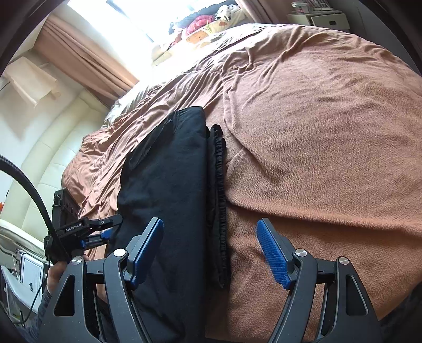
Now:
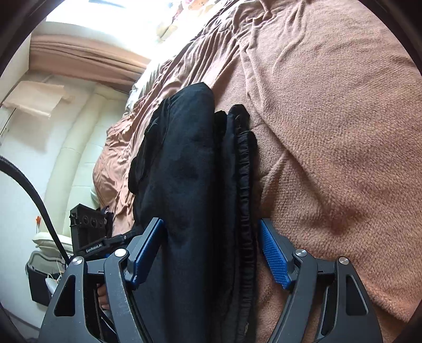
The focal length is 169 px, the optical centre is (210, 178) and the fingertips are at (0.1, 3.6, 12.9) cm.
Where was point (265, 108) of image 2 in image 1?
[234, 127]
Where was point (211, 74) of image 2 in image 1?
[198, 103]
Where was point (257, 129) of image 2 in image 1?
[227, 139]
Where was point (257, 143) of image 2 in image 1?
[226, 146]
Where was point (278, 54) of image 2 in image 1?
[248, 97]
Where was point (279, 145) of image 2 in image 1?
[239, 145]
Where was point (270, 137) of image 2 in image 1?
[235, 142]
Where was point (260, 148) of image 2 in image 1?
[227, 148]
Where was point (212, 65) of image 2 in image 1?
[199, 98]
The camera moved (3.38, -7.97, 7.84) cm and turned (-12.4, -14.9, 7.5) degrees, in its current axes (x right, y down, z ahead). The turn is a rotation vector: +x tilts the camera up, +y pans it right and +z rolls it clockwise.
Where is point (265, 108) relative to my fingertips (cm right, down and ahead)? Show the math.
Match in image 1: (234, 127)
Lens distortion: too large to triangulate
Estimated depth ≈ 12.8 cm
Right of the camera ≈ 4.7 cm
Down from the camera ≈ -5.9 cm
From the fingertips = (right, down, depth) − fingertips = (4.7, -5.9, 12.8) − (0.1, 3.6, 12.9) = (4.6, -9.5, -0.1) cm
Would the fingertips close on that exact spot? no
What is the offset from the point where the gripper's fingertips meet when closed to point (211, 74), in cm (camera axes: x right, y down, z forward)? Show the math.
Match in image 1: (198, 103)
Lens distortion: too large to triangulate
Estimated depth ≈ 24.2 cm
Right of the camera ≈ 0.1 cm
Down from the camera ≈ -17.4 cm
From the fingertips = (right, down, depth) − fingertips = (0.1, -17.4, 24.2) − (0.1, 3.6, 12.9) = (0.0, -21.0, 11.3) cm
Would the fingertips close on that exact spot? no
